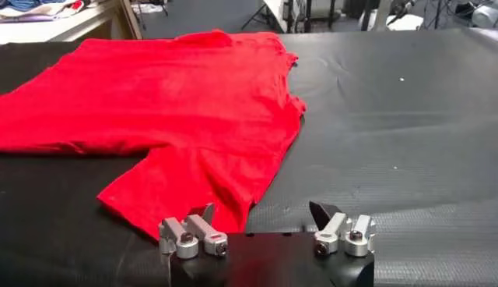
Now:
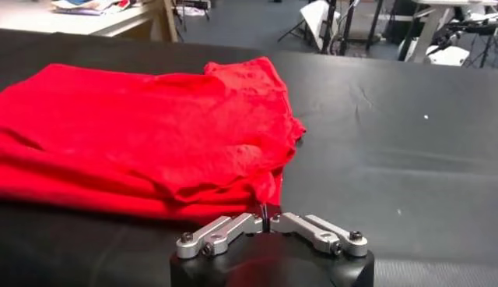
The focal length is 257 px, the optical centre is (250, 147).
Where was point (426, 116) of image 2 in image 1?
[401, 79]
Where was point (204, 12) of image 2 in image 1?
[161, 8]
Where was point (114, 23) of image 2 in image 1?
[71, 27]
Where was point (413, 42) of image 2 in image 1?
[372, 15]
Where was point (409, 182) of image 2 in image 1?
[399, 139]
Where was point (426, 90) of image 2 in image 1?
[398, 54]
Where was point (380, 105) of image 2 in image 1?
[358, 74]
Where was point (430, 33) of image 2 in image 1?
[388, 3]
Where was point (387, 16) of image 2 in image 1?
out of view
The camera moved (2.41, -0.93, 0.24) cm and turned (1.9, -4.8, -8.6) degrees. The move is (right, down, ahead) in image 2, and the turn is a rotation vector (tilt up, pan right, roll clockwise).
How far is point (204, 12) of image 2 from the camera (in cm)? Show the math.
Same point in image 1: (161, 8)
Lens distortion: small
With the camera's turn undone = (161, 8) rotated by (-1.9, 4.8, 8.6) degrees = (206, 12)
Shift in x = 206 − 204 = 2 px, too small to triangulate
Depth ≈ 421.5 cm
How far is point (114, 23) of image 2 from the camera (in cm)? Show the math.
Same point in image 1: (71, 27)
Lens distortion: small
With the camera's turn undone = (71, 27) rotated by (-1.9, 4.8, 8.6) degrees = (121, 21)
Shift in x = 121 − 114 = 7 px, too small to triangulate
Depth ≈ 92.5 cm
